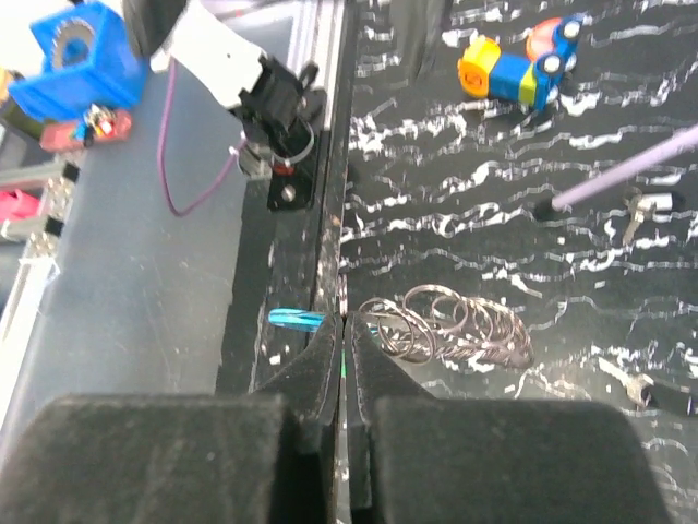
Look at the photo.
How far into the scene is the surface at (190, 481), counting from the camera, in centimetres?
Roughly 3.0 centimetres from the viewpoint.
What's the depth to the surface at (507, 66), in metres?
Somewhere near 0.495 metres.
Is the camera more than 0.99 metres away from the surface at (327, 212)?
no
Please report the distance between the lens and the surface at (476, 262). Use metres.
Estimated at 0.485 metres.
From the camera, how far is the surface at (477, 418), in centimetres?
Estimated at 3.3 centimetres.
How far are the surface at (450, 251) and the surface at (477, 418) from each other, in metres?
Close to 0.479 metres.
